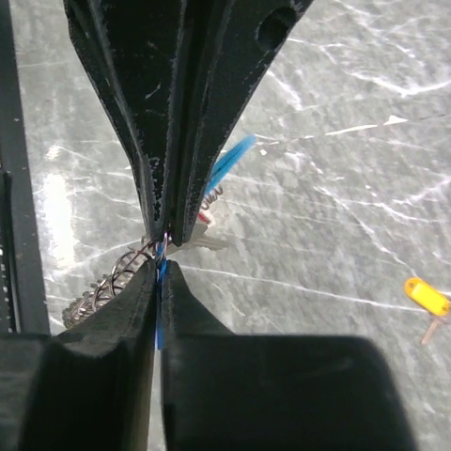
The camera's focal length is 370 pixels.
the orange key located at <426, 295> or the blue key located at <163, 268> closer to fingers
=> The blue key.
